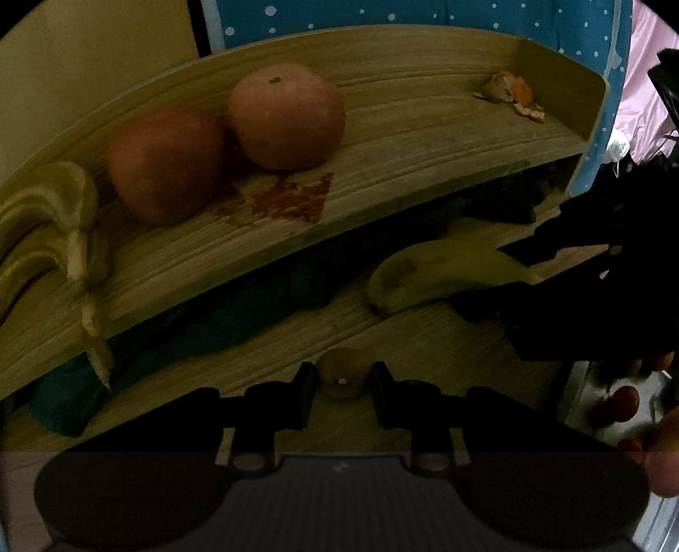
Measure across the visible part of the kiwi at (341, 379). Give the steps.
Real size ≈ 2.6 cm
Opposite edges: (337, 399), (348, 347)
Apparent size = √((348 - 337)² + (399 - 347)²) = 53 px
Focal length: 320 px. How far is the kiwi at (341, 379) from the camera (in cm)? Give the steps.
Distance = focal length · real size / apparent size = 320 · 2.6 / 53 = 15.7 cm
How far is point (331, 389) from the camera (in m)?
0.15
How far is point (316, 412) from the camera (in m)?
0.17
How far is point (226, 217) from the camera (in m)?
0.16
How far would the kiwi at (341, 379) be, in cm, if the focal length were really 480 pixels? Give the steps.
Distance = focal length · real size / apparent size = 480 · 2.6 / 53 = 23.5 cm
